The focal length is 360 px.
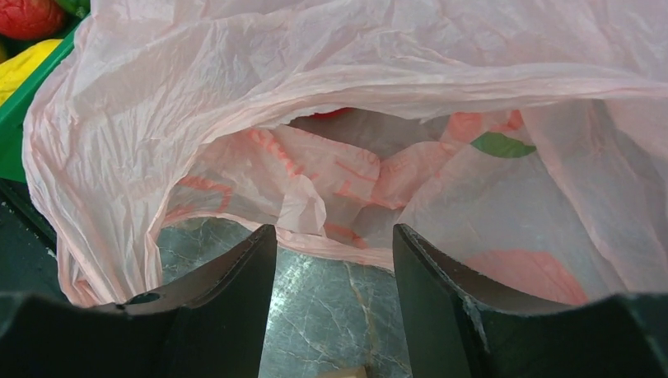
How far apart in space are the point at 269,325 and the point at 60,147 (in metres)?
0.15

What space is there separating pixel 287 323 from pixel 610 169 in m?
0.22

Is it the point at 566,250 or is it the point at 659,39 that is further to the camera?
the point at 566,250

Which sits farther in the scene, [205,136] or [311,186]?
[311,186]

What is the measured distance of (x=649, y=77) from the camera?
109 mm

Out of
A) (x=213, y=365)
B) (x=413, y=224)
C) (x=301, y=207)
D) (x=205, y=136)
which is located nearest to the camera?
(x=213, y=365)

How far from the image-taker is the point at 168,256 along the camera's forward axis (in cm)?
26.2

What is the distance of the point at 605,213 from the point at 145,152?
0.25 meters

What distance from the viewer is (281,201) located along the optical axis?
20.8 centimetres

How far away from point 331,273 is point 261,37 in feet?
0.49

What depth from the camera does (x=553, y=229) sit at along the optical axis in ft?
0.68

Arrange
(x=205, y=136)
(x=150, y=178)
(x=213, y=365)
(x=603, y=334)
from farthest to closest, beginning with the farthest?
(x=150, y=178), (x=205, y=136), (x=213, y=365), (x=603, y=334)

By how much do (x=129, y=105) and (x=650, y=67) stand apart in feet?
0.62

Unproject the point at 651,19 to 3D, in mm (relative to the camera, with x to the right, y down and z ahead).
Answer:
(96, -51, 106)

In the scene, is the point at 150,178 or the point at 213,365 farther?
the point at 150,178

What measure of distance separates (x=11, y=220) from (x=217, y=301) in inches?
13.23

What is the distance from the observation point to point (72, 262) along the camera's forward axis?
0.18 meters

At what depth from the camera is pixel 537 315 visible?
4.2cm

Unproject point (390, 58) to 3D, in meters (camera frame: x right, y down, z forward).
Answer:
(0.019, -0.045, 0.123)

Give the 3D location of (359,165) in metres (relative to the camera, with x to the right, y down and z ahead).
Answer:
(0.015, -0.014, 0.216)

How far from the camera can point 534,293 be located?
0.654 ft

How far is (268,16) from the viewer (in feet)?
0.47

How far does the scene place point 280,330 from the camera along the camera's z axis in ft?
0.75
